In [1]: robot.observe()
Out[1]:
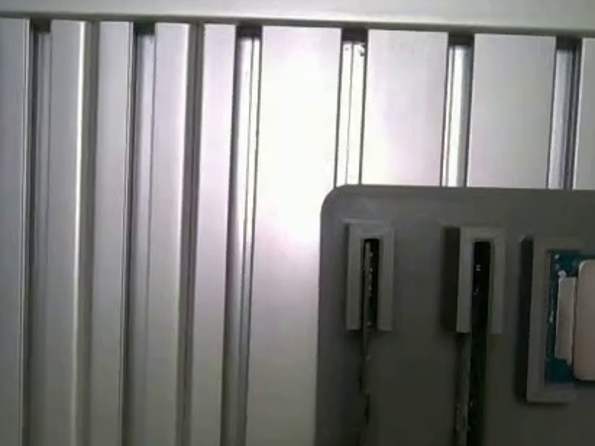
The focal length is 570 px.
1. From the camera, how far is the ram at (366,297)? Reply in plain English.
The camera is 18.5 cm from the ram at (366,297).
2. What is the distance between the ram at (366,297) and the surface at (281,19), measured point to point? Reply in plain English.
The distance is about 11.0 cm.
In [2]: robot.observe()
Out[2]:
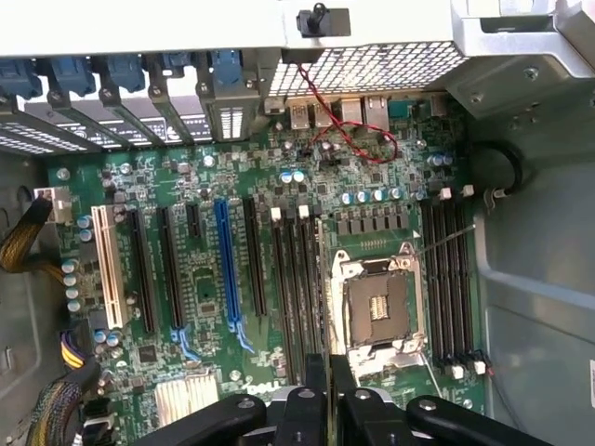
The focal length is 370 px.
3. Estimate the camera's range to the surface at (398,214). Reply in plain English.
Looks like 29.8 cm.
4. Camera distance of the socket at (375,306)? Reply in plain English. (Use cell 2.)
I'd estimate 29.9 cm.
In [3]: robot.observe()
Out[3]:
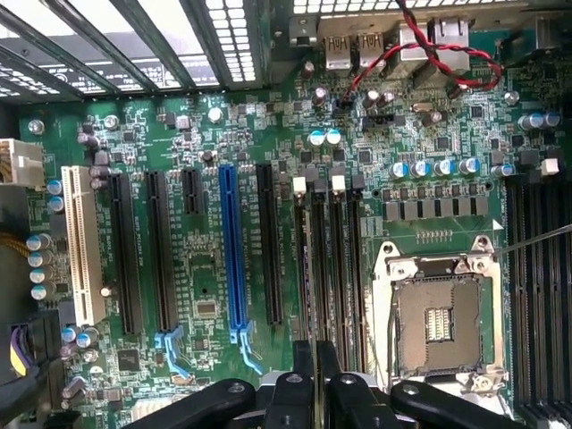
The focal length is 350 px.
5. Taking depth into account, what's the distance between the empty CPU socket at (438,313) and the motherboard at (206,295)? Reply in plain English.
I get 13.6 cm.
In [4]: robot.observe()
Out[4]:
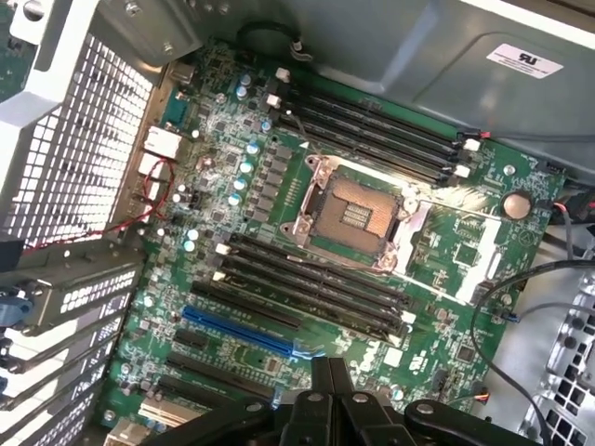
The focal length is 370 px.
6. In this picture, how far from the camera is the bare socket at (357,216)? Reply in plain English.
Roughly 28.4 cm from the viewpoint.
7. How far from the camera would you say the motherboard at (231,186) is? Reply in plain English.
28.6 cm.
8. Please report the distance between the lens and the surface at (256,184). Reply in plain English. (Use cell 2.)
The camera is 27.9 cm from the surface at (256,184).
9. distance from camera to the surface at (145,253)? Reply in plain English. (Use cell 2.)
Estimated at 26.1 cm.
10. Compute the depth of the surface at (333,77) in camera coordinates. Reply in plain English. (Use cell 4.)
27.9 cm from the camera.
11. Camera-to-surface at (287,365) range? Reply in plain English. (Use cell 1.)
About 21.3 cm.
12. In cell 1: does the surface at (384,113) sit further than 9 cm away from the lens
yes
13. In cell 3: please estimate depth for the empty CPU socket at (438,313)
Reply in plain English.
It's about 20.6 cm away.
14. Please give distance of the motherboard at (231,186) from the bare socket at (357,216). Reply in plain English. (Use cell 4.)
approx 10.0 cm
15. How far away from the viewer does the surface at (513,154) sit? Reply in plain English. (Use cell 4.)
Its depth is about 28.1 cm.
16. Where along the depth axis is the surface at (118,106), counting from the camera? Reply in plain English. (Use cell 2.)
Close to 16.1 cm.
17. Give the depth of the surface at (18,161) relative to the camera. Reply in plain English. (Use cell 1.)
The depth is 22.2 cm.
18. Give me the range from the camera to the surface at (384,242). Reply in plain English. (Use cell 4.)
28.2 cm.
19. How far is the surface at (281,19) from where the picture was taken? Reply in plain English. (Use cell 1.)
About 22.0 cm from the camera.
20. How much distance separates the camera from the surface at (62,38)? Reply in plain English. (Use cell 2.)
Looks like 11.5 cm.
